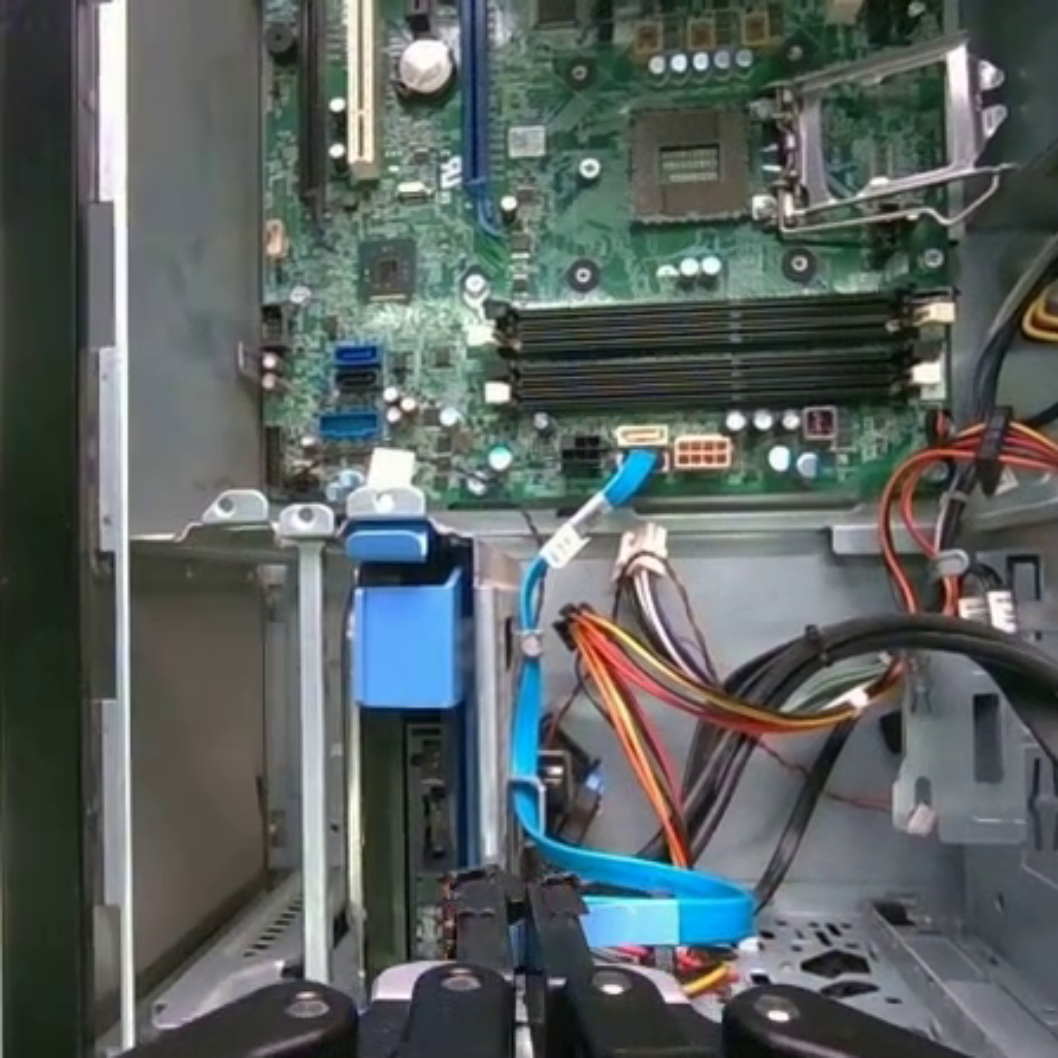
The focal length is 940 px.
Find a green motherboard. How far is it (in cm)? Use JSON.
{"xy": [519, 301], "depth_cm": 33.9}
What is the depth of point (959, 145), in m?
0.296
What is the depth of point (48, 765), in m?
0.196
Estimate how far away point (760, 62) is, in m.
0.326
